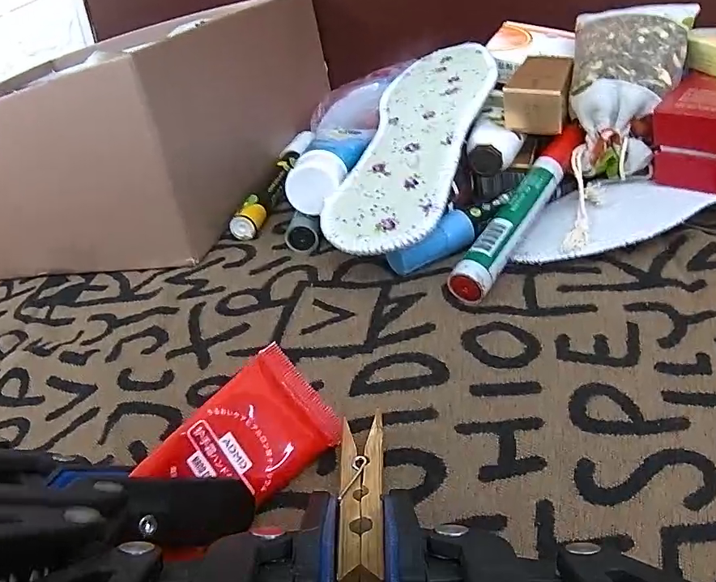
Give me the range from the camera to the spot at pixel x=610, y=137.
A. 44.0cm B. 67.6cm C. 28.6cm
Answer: C. 28.6cm
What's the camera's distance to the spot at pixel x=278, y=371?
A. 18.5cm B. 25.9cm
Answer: A. 18.5cm
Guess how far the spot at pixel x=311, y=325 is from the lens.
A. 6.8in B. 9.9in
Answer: B. 9.9in
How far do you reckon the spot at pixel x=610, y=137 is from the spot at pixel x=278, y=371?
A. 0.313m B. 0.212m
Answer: B. 0.212m
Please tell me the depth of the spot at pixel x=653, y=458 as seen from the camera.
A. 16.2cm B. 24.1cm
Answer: A. 16.2cm
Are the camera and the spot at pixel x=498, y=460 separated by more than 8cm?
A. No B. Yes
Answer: B. Yes
